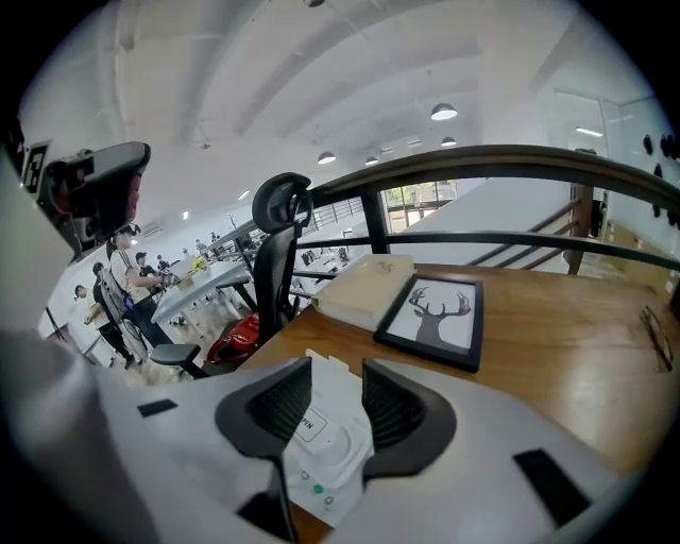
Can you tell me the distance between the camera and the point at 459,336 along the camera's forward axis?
0.615 feet

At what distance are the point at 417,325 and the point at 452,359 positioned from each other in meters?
0.07

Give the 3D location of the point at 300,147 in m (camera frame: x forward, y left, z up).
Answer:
(4.255, 1.255, 4.132)

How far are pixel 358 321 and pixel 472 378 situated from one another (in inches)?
7.34

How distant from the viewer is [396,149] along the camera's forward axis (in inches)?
182.09

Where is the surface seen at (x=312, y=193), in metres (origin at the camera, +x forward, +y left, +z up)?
(0.555, 0.099, 0.306)

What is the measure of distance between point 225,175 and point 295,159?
2263 mm

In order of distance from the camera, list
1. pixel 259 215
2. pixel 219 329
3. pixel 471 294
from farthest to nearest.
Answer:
pixel 219 329 → pixel 259 215 → pixel 471 294

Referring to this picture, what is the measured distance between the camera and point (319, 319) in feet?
1.06

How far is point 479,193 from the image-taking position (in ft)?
3.68

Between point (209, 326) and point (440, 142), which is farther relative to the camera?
point (440, 142)

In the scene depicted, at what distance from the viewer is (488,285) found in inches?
10.14

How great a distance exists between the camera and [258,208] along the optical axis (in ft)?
1.14

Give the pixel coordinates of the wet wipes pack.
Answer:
(313, 483)

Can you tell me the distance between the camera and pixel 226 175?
386.8 centimetres

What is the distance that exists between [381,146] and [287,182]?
6.61 meters

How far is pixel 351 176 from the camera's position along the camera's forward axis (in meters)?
0.45

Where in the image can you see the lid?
(332, 443)

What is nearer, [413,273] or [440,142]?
[413,273]

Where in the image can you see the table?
(551, 361)
